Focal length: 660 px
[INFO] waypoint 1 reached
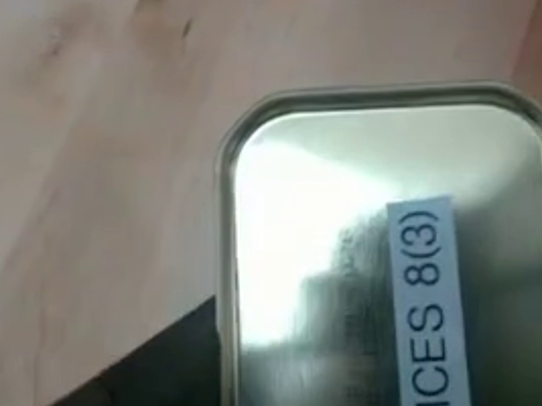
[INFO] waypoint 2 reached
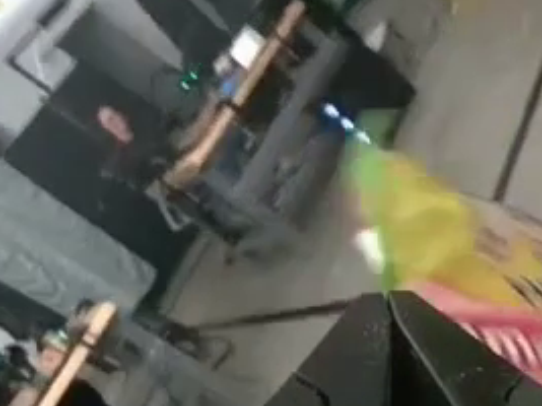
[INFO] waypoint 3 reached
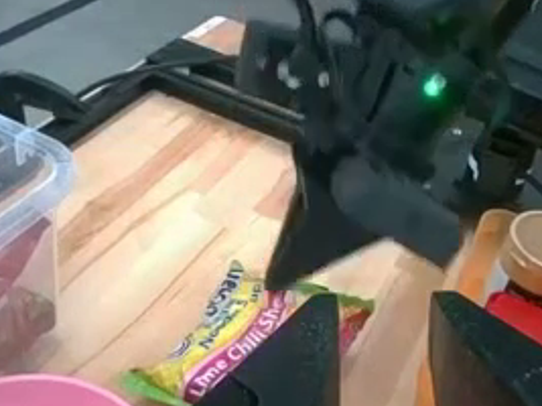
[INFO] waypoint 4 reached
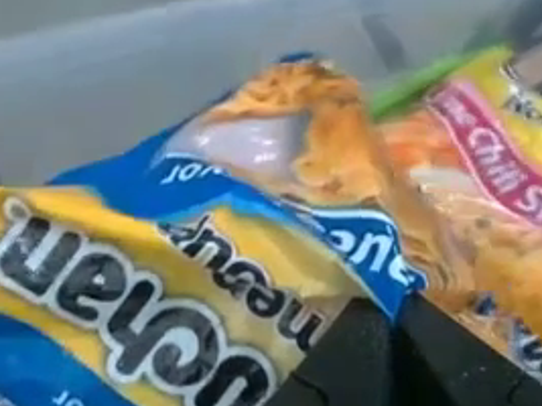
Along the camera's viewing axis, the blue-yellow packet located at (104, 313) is 10.3 cm out.
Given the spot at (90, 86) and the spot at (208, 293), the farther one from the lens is the spot at (90, 86).
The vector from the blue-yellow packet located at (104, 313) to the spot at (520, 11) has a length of 21.2 cm.
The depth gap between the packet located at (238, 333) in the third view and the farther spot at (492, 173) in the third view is 12.5 cm.
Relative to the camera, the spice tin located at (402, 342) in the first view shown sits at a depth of 8.4 cm.
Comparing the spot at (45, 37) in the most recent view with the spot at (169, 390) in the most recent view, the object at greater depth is the spot at (45, 37) in the most recent view.
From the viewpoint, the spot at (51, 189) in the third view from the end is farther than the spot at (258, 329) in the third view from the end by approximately 51.4 cm.
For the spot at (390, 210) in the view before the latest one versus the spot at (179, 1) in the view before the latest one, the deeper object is the spot at (179, 1) in the view before the latest one.
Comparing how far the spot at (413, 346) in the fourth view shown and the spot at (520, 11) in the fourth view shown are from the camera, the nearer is the spot at (413, 346) in the fourth view shown.
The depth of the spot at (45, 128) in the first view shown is 18.7 cm.
